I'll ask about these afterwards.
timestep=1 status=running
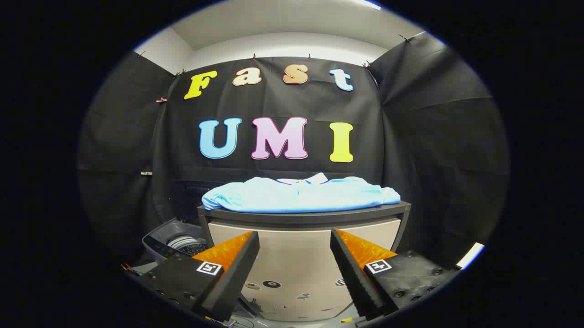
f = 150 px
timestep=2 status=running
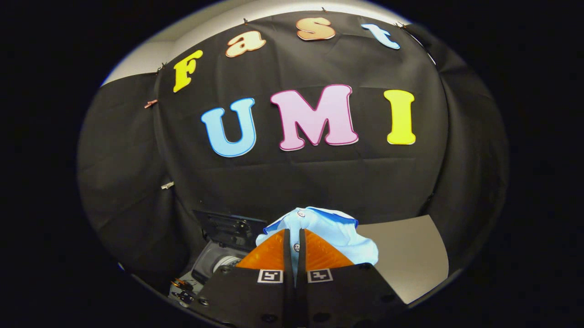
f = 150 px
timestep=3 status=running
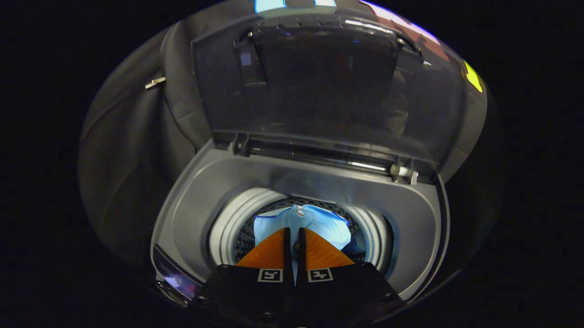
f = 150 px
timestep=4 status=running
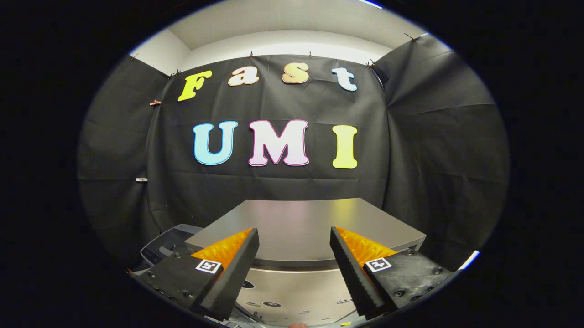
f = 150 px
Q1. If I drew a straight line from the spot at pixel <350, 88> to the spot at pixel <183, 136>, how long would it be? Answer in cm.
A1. 117.5 cm.

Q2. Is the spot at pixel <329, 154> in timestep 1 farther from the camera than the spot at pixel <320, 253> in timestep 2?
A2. Yes.

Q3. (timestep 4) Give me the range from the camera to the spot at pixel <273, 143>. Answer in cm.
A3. 82.2 cm.

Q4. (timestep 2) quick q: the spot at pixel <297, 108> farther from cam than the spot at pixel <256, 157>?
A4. No.

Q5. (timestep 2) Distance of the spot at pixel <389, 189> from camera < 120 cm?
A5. Yes.

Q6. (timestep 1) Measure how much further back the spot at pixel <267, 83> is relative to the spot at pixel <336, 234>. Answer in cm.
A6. 74.7 cm.

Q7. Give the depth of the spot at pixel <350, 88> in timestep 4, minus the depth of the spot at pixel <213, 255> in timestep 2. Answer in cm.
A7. 32.0 cm.

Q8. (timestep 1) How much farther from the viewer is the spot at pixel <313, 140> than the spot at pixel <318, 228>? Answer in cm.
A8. 65.8 cm.

